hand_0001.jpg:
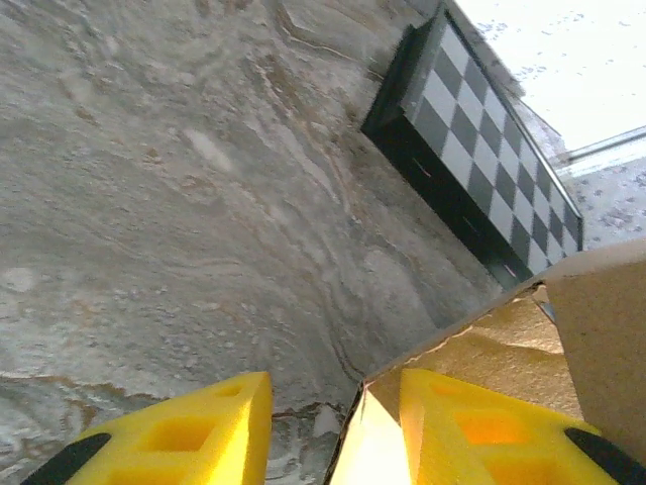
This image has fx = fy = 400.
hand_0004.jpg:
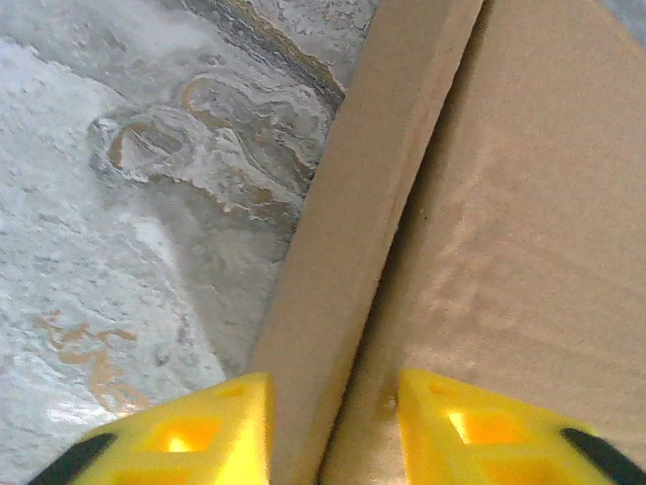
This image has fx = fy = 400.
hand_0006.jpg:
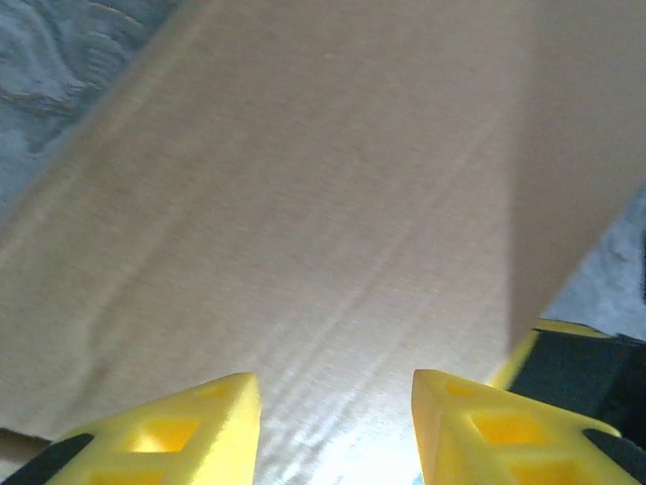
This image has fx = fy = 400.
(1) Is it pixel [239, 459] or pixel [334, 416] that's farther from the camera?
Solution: pixel [334, 416]
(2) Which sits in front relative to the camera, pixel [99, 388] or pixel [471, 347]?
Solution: pixel [99, 388]
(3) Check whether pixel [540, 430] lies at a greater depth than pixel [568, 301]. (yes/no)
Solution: no
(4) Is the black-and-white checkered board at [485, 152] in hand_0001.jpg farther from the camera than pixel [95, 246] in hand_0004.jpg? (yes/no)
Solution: yes
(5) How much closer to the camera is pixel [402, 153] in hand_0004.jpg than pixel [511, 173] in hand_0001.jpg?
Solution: 32.1 cm
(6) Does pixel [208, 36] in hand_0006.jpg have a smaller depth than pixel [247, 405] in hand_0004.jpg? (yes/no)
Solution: no
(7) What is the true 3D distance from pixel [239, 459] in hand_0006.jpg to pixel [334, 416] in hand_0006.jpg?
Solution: 9.8 cm
